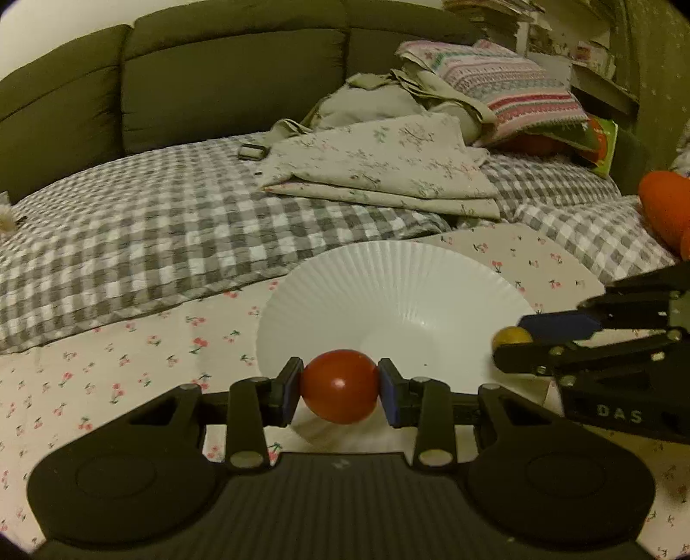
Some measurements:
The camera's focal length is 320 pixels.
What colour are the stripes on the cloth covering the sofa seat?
It's checked, not striped

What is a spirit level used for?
A spirit level is used to check whether a surface is perfectly horizontal or vertical.

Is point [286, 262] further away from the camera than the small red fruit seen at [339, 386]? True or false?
True

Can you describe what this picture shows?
Two black grippers hold small round objects, one red and one yellowish, by a white ribbed plate on a floral cloth, with a green sofa behind.

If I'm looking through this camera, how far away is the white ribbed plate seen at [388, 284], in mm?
277

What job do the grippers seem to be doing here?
Moving small round items at a plate

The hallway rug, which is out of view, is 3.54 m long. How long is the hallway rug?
The hallway rug is 3.54 m long.

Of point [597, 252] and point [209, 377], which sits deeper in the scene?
point [597, 252]

